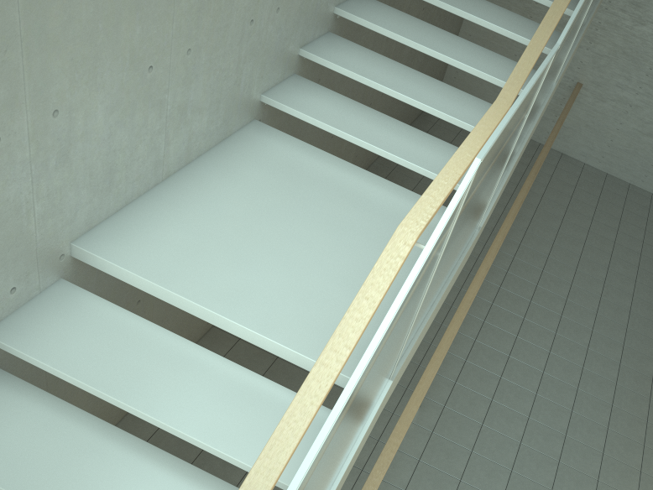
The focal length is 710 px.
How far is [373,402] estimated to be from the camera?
8.99 feet

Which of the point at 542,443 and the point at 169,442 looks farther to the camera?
the point at 542,443

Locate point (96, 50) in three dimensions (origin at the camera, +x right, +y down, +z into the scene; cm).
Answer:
(-88, -71, 307)

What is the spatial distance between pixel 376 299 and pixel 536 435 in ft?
11.6

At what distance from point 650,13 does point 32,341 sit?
27.3 ft

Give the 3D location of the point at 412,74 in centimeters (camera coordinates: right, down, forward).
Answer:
(58, -110, 521)

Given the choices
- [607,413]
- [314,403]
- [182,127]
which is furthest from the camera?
[607,413]

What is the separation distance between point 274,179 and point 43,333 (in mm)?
1651

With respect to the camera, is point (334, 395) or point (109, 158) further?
point (334, 395)

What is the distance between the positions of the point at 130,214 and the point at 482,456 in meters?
2.97

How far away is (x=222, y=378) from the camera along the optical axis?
3056 mm

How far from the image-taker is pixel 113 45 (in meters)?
3.17

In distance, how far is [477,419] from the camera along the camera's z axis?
5311mm

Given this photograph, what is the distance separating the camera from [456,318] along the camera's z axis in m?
4.84

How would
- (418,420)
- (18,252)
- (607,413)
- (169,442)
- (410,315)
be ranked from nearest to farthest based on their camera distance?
(410,315) < (18,252) < (169,442) < (418,420) < (607,413)

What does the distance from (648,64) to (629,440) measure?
5334mm

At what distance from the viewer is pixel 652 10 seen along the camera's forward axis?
29.4ft

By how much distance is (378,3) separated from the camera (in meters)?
5.67

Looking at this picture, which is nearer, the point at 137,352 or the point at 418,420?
the point at 137,352

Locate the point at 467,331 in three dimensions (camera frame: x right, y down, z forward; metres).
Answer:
(1.23, 0.73, 6.22)

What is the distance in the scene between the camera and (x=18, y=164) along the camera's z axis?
2849mm

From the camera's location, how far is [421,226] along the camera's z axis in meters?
2.60

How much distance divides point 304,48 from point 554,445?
10.9ft
